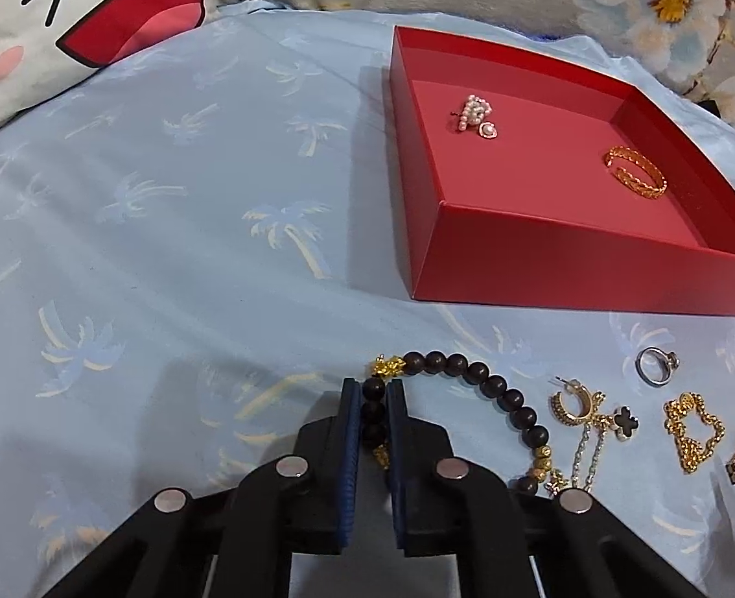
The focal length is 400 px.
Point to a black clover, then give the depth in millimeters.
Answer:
(625,422), 129 millimeters

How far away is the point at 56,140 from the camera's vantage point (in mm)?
214

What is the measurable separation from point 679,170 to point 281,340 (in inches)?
12.82

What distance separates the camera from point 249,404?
124 millimetres

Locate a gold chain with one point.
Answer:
(693, 430)

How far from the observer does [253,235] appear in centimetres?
17.2

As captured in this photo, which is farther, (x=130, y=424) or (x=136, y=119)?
(x=136, y=119)

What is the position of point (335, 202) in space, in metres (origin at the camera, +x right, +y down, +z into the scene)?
(-0.016, -0.048, 0.192)

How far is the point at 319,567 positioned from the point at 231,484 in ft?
0.119

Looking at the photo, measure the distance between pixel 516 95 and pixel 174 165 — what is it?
0.938 feet

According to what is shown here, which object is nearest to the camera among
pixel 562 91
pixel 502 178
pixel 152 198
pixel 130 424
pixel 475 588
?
pixel 475 588

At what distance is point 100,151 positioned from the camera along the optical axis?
0.674 feet

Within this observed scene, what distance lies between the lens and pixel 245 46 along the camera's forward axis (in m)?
0.299

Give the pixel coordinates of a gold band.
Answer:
(636,172)

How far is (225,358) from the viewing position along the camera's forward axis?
0.133 m

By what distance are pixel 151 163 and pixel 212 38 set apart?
8.08 inches

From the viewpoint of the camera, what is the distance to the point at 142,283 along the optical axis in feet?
0.486

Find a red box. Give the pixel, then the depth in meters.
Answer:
[502, 255], 0.137 meters

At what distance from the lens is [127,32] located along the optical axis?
27.9 centimetres

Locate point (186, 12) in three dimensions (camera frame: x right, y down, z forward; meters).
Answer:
(-0.200, -0.311, 0.321)

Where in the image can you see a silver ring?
(656, 366)

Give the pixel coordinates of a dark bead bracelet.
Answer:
[476,371]

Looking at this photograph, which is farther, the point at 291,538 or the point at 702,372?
the point at 702,372
